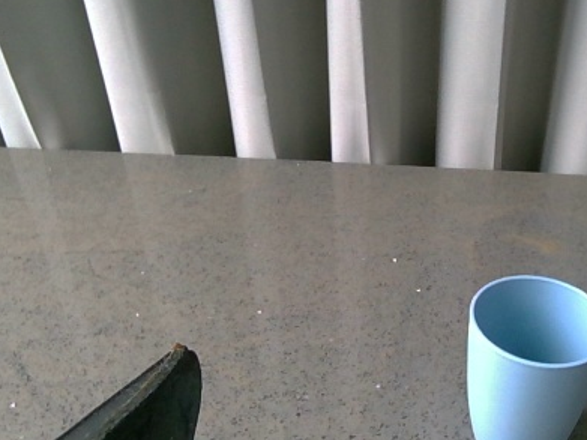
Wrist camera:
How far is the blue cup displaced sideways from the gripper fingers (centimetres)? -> right: 9.2 cm
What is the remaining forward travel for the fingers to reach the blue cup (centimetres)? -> around 22.1 cm
